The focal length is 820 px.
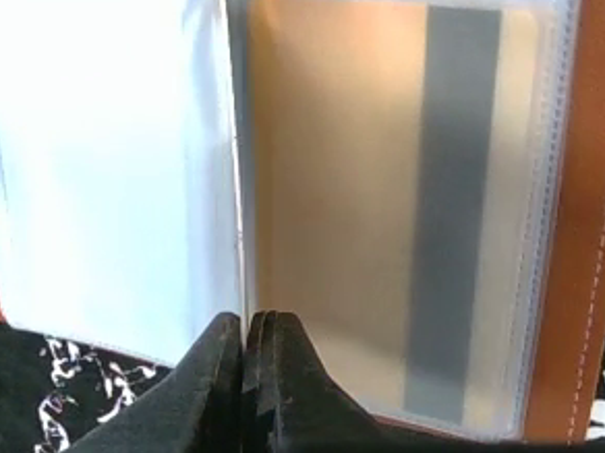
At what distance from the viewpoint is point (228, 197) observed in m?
0.17

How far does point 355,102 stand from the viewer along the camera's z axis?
0.16 metres

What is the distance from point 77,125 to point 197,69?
3.5 cm

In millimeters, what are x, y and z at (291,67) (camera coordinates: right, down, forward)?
(-2, -31, 158)

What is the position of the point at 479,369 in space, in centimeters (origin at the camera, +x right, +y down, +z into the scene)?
(3.6, 2.9, 16.6)

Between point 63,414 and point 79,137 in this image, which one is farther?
point 63,414

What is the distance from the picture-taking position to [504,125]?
14.6cm

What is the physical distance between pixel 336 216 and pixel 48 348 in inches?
4.22

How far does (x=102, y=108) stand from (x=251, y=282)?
0.05m

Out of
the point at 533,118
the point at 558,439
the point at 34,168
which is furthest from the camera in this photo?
the point at 34,168

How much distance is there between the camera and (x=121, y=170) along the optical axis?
0.18 m

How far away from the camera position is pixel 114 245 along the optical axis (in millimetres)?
187

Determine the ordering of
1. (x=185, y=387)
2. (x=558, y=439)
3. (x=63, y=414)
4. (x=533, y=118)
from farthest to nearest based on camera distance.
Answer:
1. (x=63, y=414)
2. (x=558, y=439)
3. (x=533, y=118)
4. (x=185, y=387)

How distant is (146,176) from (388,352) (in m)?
0.06

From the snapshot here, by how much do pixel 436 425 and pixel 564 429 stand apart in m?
0.03

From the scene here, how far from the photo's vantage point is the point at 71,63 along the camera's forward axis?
6.86 inches

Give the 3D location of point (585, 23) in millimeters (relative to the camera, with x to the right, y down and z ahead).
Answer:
(47, -34, 135)

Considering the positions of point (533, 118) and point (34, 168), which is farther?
point (34, 168)

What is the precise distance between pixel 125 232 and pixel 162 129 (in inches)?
1.11

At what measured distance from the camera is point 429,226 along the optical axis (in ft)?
0.52

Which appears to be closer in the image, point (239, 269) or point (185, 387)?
point (185, 387)

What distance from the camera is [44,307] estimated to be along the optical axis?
20.5cm

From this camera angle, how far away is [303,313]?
0.18 meters
